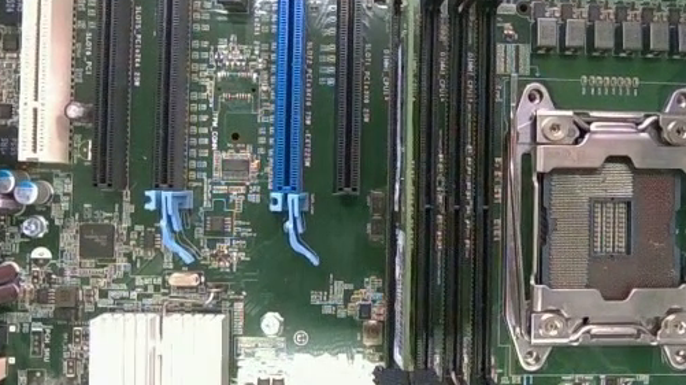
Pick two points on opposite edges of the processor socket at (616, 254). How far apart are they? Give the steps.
Physical span ~ 8.3 cm
Edges: (616, 113), (616, 344)
Apparent span = 344 - 113 = 231 px
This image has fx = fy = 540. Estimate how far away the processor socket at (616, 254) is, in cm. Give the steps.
Distance from the camera = focal length * physical span / apparent span = 540 * 8.3 / 231 = 19.4 cm
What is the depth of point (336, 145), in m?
0.19
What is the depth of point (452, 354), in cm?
19.1
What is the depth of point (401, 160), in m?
0.19
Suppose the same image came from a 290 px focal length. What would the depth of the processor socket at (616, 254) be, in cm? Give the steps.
Distance from the camera = focal length * physical span / apparent span = 290 * 8.3 / 231 = 10.4 cm
